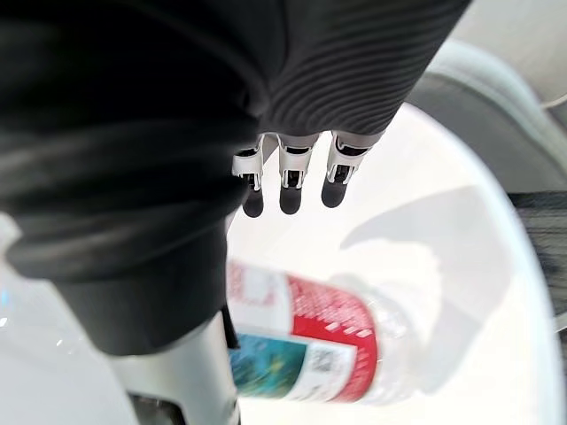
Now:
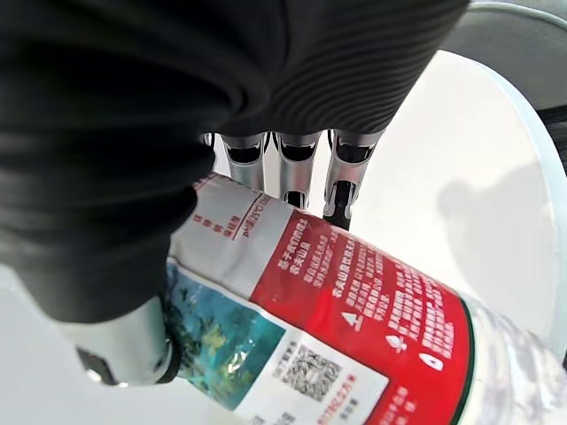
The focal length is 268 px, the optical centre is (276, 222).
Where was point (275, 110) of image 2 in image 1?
on the gripper
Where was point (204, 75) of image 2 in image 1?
on the gripper
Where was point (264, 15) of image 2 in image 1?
on the gripper
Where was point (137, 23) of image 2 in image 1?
on the gripper
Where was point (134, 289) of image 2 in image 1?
on the gripper
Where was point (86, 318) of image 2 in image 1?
on the gripper
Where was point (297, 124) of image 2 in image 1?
on the gripper
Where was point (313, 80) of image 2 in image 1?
on the gripper
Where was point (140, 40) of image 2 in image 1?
on the gripper
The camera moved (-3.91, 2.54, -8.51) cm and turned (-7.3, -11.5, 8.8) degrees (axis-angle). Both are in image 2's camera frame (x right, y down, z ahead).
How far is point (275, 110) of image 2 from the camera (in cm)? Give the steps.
In image 1: it moves with the camera, so can't triangulate
Depth by eye ≈ 7.3 cm
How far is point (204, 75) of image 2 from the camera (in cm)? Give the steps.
In image 1: it moves with the camera, so can't triangulate
Depth by eye ≈ 4.5 cm
